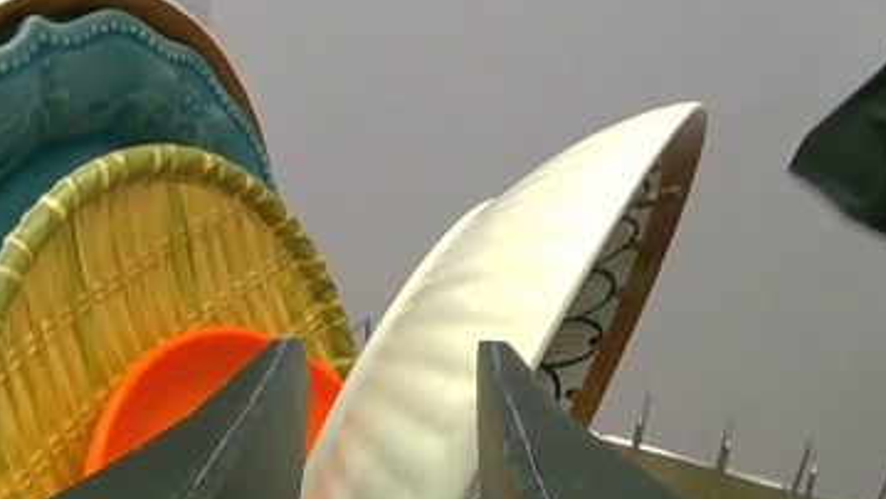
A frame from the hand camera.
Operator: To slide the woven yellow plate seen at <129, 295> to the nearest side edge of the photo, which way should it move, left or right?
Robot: left
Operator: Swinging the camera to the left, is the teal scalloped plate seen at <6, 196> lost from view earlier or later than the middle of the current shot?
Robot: later
